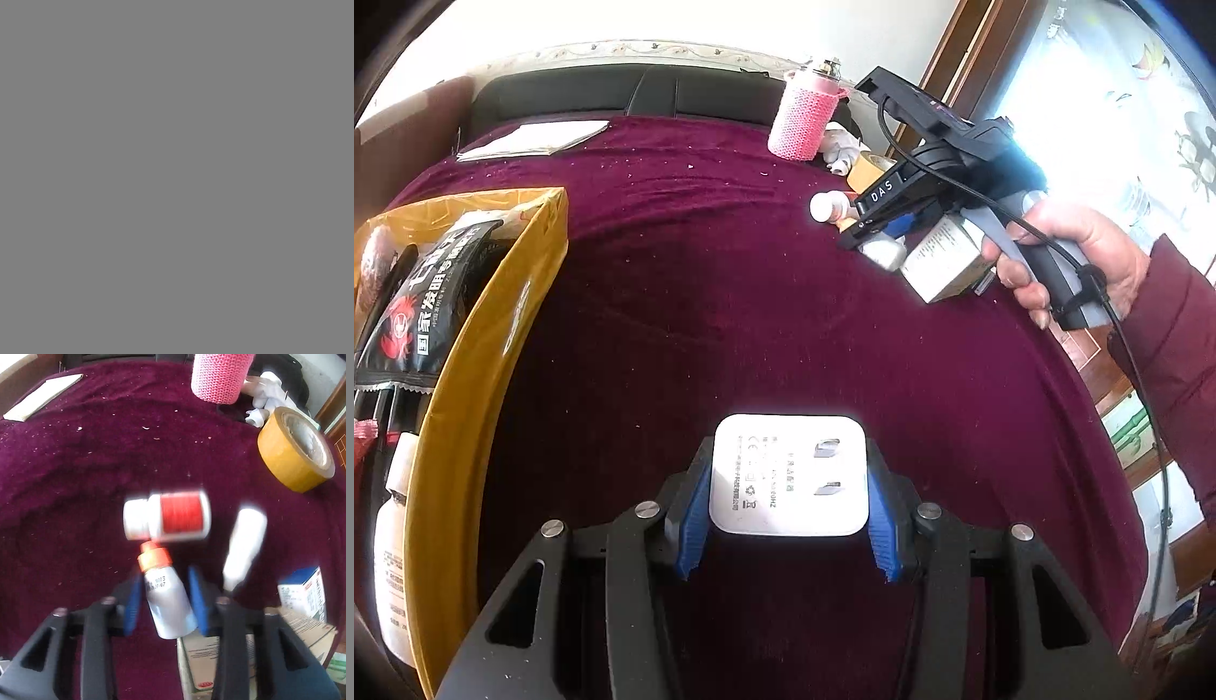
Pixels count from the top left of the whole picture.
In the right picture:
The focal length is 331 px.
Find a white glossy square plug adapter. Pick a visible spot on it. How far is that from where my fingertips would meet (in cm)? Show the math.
Where the fingertips would meet: pixel (785, 450), depth ≈ 13.1 cm
White glossy square plug adapter: pixel (787, 474), depth ≈ 9.3 cm
Ahead = object depth − fingertip depth = 9.3 − 13.1 = -3.8 cm
Right of the fingertips ≈ 0.1 cm
Down from the fingertips ≈ -0.3 cm
Distance = √(ahead² + right² + down²) = √((-3.8)² + 0.1² + (-0.3)²) = 3.8 cm
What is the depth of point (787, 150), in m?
0.407
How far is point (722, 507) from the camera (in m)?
0.091
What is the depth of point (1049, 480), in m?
0.168
